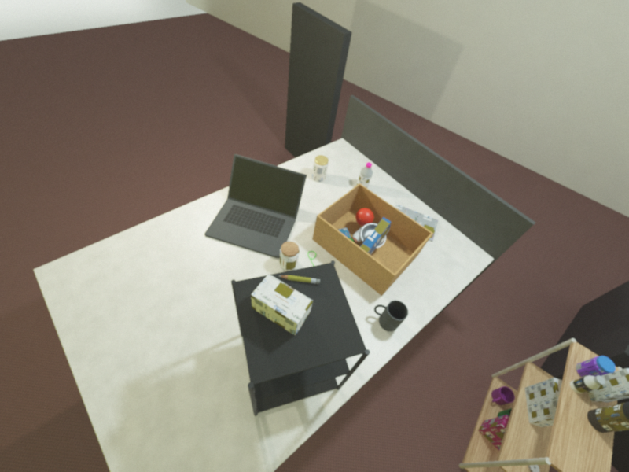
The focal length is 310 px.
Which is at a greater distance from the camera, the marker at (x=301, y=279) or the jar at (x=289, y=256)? jar
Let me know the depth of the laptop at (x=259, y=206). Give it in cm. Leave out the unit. 151
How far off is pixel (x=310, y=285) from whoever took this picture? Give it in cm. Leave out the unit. 86
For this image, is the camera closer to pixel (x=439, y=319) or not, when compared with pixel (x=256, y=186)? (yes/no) No.
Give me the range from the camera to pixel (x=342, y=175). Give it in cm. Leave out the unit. 175
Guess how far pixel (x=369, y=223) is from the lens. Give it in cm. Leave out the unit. 142
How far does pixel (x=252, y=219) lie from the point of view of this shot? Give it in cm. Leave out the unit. 146
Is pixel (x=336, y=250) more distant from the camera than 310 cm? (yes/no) No.
